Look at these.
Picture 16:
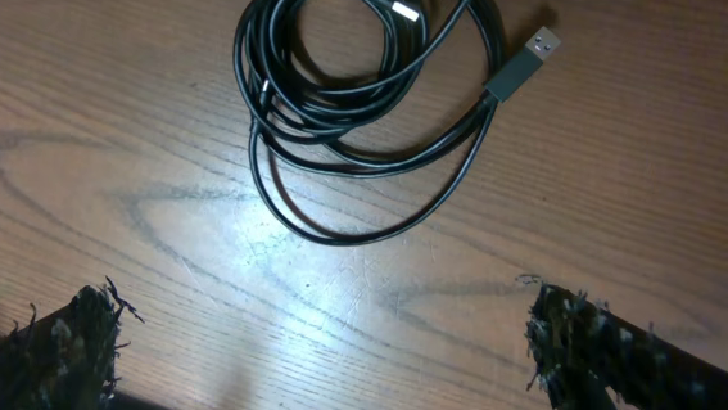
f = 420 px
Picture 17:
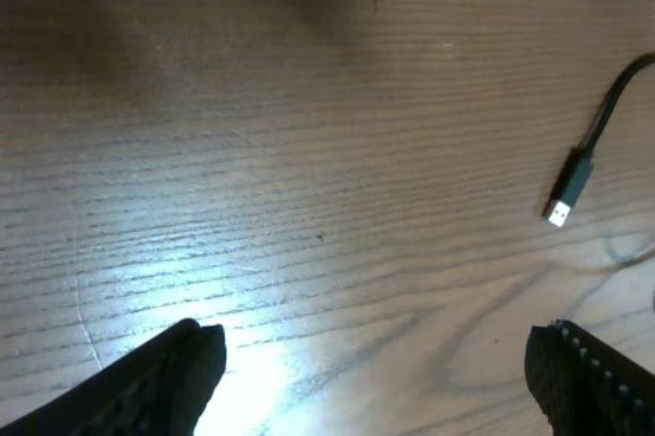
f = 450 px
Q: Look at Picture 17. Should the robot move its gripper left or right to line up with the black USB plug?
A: Right.
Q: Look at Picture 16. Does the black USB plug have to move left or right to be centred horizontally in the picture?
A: Left.
